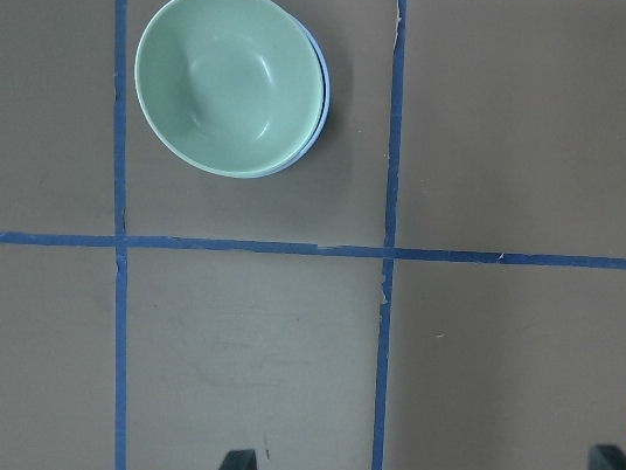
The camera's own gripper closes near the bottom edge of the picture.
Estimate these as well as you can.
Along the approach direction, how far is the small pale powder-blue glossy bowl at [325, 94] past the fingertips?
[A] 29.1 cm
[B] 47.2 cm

A

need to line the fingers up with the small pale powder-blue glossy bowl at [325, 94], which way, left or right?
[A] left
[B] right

A

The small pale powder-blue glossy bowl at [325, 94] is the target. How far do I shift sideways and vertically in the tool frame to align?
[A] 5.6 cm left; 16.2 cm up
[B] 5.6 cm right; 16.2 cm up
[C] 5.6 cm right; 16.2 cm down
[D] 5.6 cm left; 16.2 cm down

A

